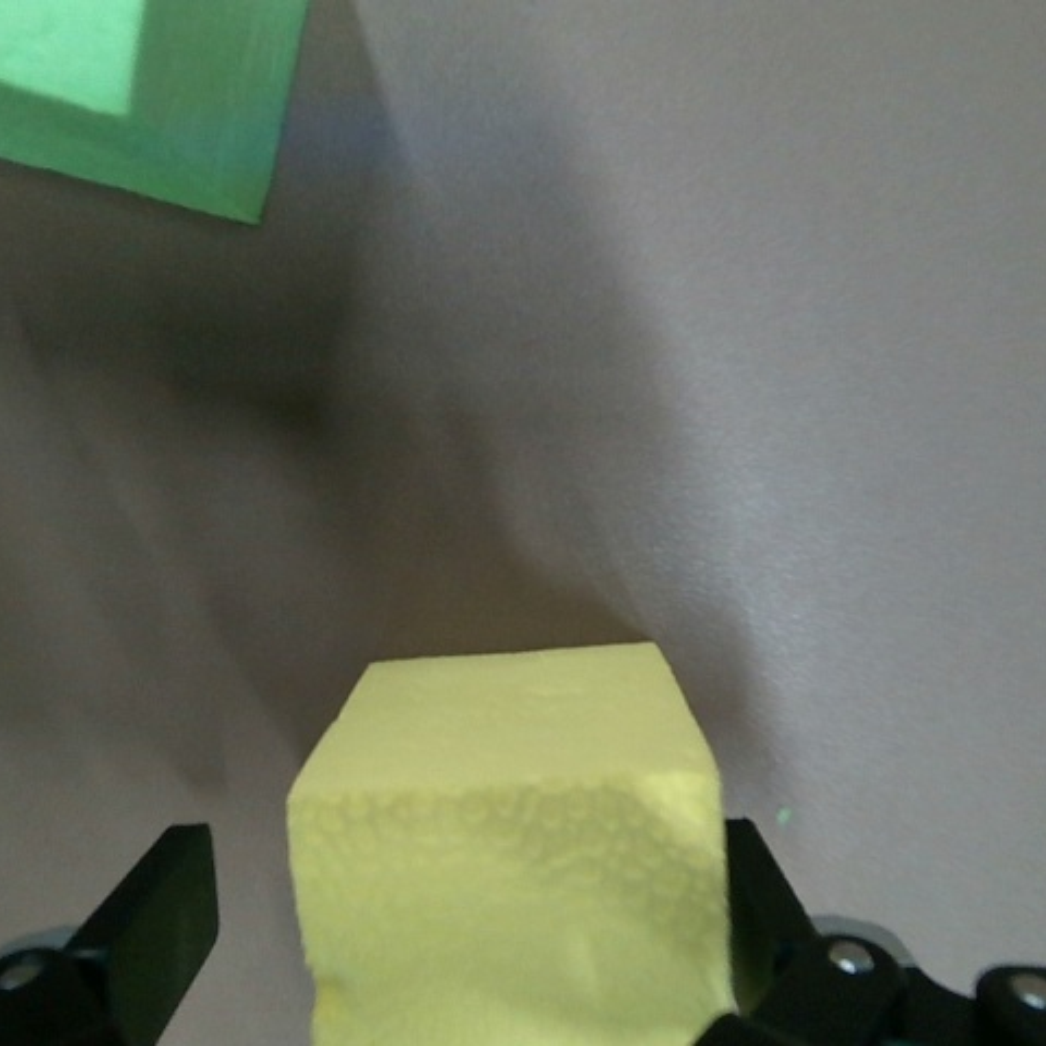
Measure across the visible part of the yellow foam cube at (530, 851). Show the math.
True size: about 5.5 cm
Endpoints: (292, 866), (721, 840)
Size in pixels = sqrt((721 - 292)^2 + (866 - 840)^2) = 430 px
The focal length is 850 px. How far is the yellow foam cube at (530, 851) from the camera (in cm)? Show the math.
Depth = focal length * true size / size in pixels = 850 * 5.5 / 430 = 10.9 cm
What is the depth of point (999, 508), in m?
0.164
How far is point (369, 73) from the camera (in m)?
0.158
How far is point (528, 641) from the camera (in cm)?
17.0
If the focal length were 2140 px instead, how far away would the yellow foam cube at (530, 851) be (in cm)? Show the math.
Depth = focal length * true size / size in pixels = 2140 * 5.5 / 430 = 27.4 cm
